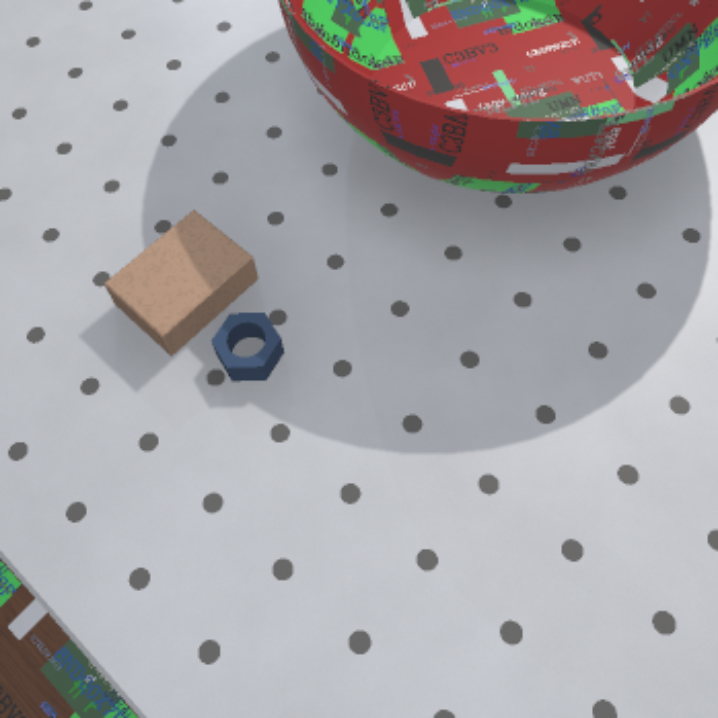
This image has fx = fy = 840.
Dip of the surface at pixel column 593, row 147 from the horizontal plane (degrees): 83
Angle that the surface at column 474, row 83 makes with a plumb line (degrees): 90
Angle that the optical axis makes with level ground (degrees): 64
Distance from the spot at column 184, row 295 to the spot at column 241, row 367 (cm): 4.1
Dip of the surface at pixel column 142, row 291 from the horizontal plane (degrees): 0
